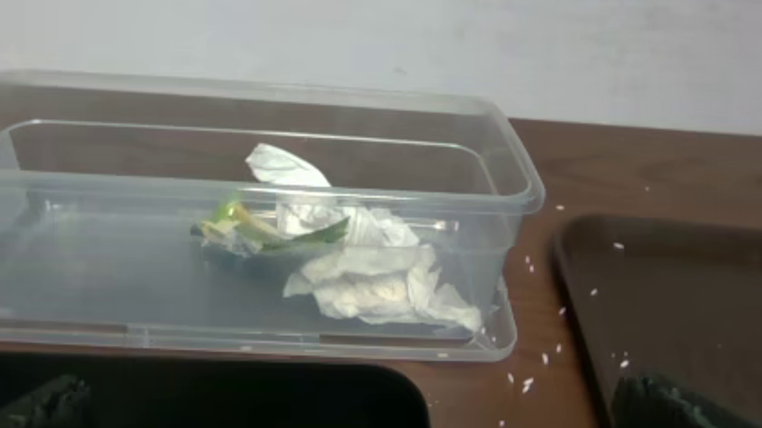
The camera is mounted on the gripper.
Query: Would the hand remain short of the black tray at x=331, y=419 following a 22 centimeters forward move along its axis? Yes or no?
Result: no
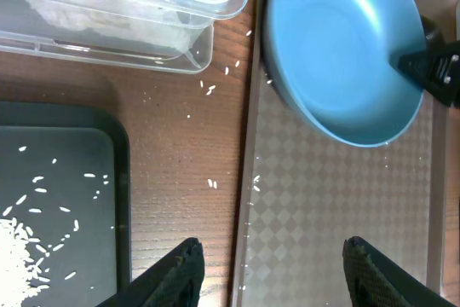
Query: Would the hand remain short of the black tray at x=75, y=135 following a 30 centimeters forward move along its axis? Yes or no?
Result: no
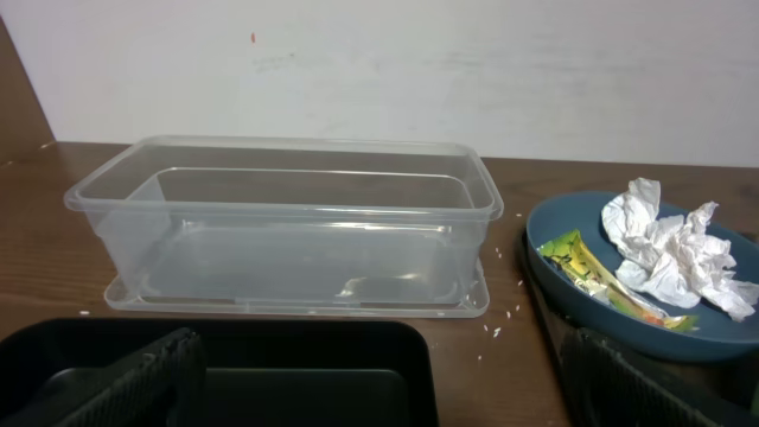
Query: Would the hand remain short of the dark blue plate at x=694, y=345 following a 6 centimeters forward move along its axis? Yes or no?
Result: yes
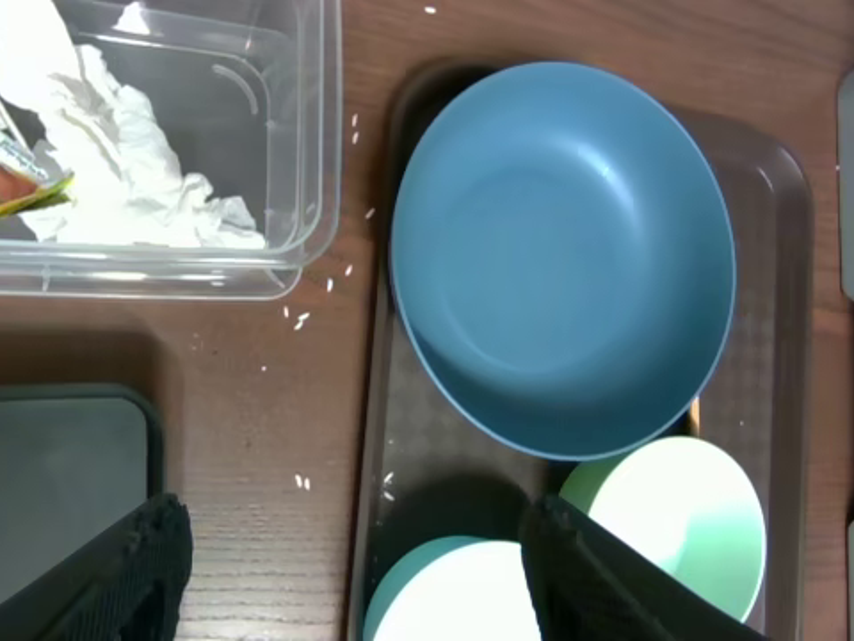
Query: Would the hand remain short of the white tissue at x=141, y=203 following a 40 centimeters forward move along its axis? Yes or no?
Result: no
